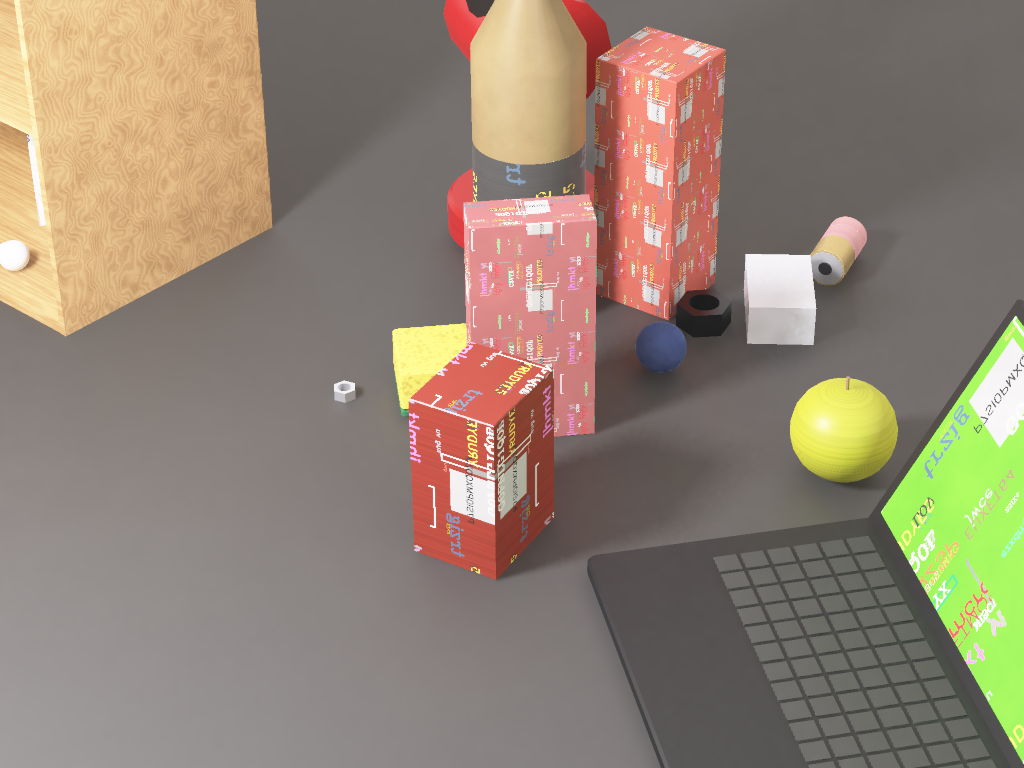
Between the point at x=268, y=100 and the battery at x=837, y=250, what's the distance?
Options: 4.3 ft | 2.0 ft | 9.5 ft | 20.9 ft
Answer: 2.0 ft
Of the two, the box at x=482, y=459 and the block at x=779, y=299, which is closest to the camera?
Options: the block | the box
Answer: the box
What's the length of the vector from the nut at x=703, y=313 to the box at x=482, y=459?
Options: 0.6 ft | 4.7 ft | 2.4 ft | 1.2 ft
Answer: 1.2 ft
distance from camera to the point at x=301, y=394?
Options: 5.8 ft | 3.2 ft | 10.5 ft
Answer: 5.8 ft
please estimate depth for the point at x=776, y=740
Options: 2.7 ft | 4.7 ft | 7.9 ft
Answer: 4.7 ft
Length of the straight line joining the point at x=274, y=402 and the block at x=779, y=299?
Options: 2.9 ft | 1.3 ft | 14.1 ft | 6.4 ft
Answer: 1.3 ft
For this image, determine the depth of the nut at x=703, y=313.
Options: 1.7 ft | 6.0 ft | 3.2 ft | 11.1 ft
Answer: 6.0 ft
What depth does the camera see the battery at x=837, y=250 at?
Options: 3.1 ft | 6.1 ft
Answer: 6.1 ft
